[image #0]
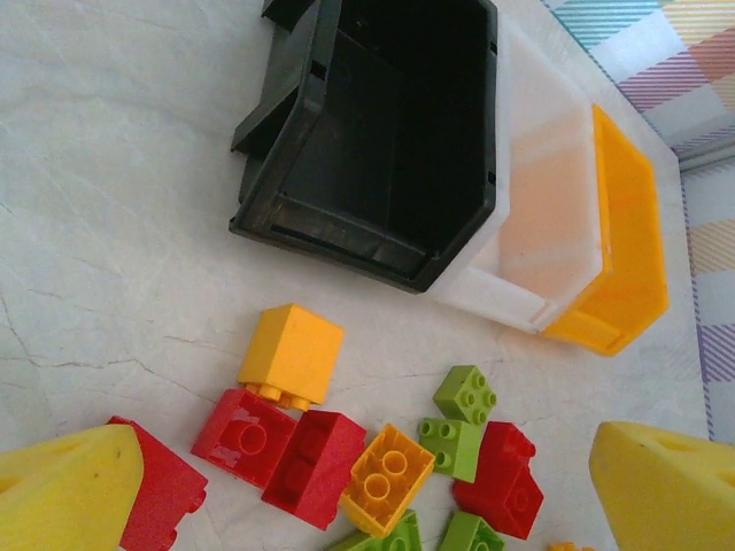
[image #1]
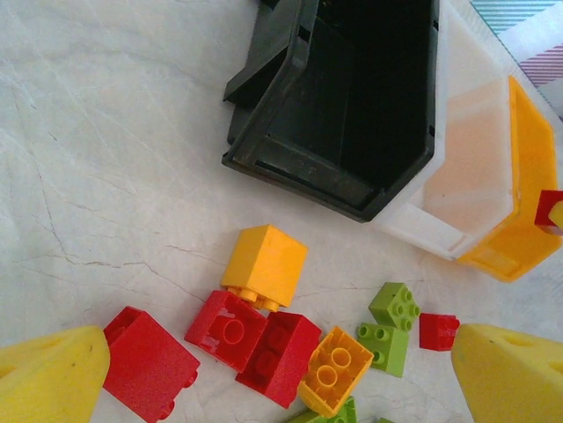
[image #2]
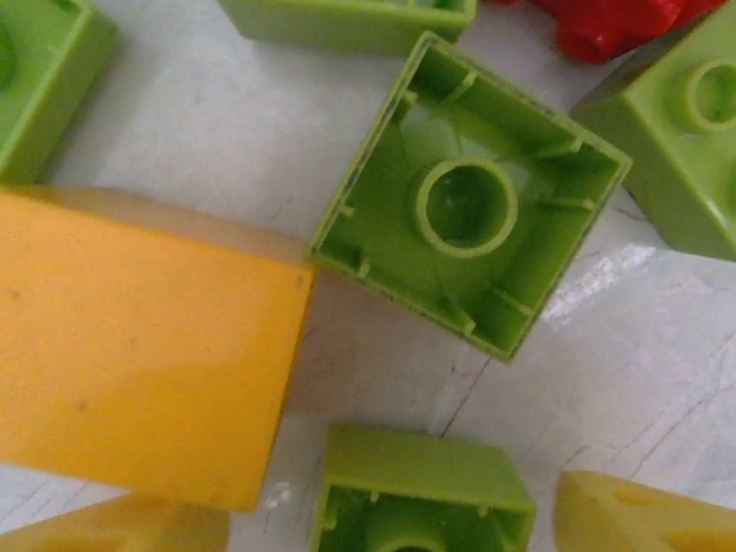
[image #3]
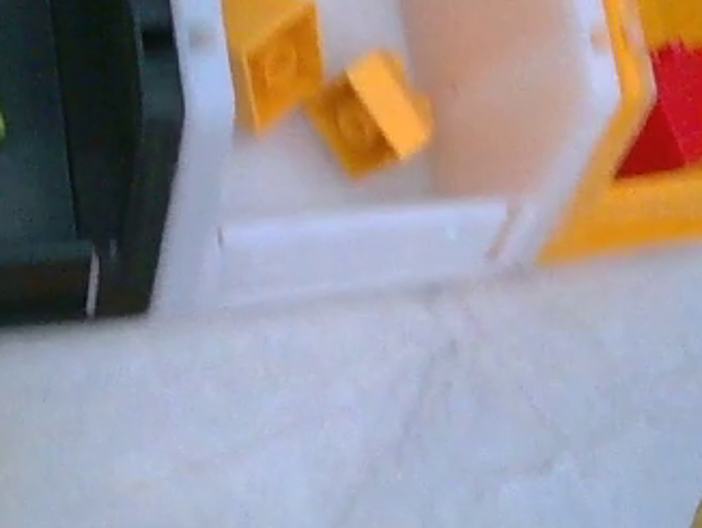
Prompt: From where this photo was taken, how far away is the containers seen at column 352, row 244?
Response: Approximately 22.9 cm.

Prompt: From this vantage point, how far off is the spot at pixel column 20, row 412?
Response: Approximately 22.3 cm.

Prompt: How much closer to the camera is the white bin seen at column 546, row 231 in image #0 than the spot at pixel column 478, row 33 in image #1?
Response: 16.8 cm.

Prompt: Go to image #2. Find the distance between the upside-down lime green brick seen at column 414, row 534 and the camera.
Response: Approximately 7.9 cm.

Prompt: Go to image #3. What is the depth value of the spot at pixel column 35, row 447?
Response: Approximately 22.4 cm.

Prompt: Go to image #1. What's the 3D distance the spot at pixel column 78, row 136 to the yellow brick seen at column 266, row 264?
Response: Approximately 11.8 cm.

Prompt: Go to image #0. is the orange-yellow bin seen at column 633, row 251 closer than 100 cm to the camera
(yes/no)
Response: Yes.

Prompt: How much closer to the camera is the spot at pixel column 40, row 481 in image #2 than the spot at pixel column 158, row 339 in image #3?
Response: 14.7 cm.

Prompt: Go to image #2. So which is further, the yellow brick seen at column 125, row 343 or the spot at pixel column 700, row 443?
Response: The spot at pixel column 700, row 443.

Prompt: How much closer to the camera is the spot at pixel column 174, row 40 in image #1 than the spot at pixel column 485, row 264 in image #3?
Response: 4.6 cm.

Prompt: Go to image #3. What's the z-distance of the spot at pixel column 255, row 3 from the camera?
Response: Approximately 24.3 cm.

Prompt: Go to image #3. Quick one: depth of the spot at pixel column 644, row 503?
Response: Approximately 32.1 cm.

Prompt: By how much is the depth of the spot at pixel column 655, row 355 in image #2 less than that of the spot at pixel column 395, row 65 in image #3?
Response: 16.3 cm.

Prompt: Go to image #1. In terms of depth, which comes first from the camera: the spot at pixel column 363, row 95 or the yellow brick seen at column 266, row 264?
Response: The yellow brick seen at column 266, row 264.

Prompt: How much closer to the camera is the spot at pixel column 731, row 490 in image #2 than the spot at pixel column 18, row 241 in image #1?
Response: 5.2 cm.

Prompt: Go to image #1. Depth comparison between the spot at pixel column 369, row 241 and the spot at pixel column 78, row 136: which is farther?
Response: The spot at pixel column 369, row 241.

